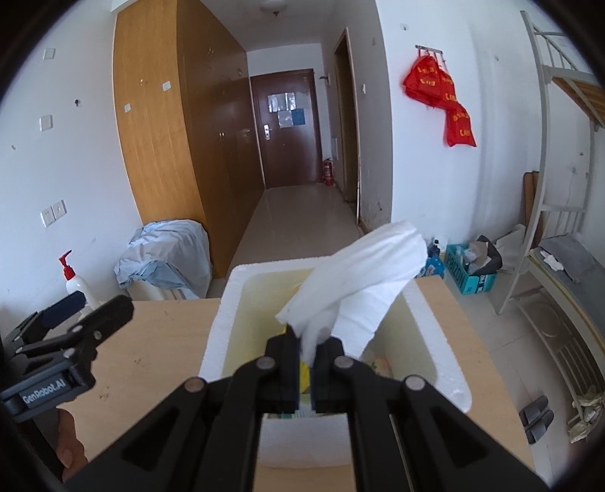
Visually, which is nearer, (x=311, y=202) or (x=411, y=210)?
(x=411, y=210)

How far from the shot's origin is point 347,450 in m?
0.089

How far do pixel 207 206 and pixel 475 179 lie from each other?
6.339 ft

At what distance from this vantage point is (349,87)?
201.8cm

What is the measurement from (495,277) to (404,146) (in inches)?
42.53

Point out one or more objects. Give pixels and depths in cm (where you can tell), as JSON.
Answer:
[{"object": "white tissue", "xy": [359, 276]}, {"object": "blue carton", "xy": [469, 273], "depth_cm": 127.9}, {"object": "wooden table", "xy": [151, 341], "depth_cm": 34.7}, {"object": "white foam box", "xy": [223, 322], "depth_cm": 17.1}]

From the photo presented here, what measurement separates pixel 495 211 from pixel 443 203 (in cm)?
58.1

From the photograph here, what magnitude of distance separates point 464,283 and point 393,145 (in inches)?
39.17

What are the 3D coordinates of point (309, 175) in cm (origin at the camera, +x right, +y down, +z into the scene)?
(10.9, -138.0, 371.4)

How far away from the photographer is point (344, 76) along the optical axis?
194.6 centimetres

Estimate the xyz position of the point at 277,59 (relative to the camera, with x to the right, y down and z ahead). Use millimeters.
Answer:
(-404, -3126, 2641)

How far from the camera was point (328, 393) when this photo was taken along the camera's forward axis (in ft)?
0.219

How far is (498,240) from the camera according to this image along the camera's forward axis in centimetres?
128.1

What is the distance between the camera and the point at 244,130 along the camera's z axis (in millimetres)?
2599

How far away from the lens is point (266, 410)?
6.5 cm

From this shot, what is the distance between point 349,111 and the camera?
2.186 metres

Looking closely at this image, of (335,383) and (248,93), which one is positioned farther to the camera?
(248,93)
